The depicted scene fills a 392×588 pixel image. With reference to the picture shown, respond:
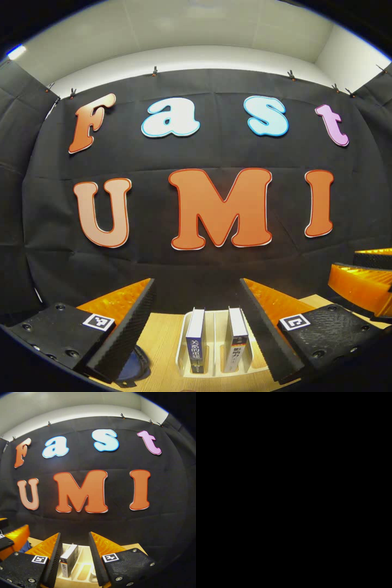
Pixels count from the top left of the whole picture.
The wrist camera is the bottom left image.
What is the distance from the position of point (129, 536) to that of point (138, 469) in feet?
1.801

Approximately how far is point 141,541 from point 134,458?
0.728 metres

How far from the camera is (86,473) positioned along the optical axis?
574 millimetres

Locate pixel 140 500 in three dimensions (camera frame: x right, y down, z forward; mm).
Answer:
(287, 75, 569)

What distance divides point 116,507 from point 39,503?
57.1cm

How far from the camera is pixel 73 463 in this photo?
23.13 inches

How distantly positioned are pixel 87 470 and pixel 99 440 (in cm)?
28.6

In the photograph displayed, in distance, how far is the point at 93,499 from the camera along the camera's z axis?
574 millimetres

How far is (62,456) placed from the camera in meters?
0.602

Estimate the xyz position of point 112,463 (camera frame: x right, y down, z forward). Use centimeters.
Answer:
(10.1, -18.7, 56.9)

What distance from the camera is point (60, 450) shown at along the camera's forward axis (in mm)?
610

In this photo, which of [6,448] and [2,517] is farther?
[6,448]

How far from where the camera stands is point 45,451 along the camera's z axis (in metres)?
0.622

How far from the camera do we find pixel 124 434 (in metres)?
0.571

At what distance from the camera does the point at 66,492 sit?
0.582 metres

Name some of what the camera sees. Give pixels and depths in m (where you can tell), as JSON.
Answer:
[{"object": "rack", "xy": [85, 569]}, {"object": "white book", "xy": [69, 558], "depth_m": 0.253}]
